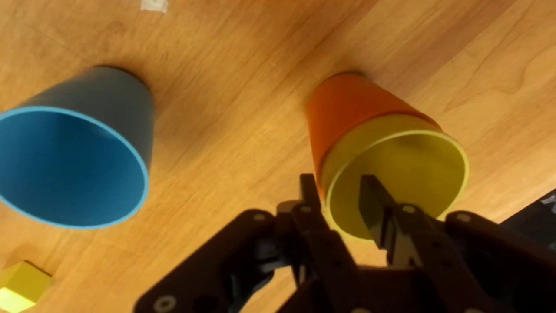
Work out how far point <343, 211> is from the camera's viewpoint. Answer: Roughly 18.8 cm from the viewpoint.
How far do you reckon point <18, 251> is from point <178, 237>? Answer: Roughly 14.6 cm.
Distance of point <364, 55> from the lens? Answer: Point <364, 55> sits about 23.1 cm away.
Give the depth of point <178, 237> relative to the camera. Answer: 31.7 cm, roughly.
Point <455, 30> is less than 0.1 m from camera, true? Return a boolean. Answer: false
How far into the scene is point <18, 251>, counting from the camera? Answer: Looks like 30.0 cm.
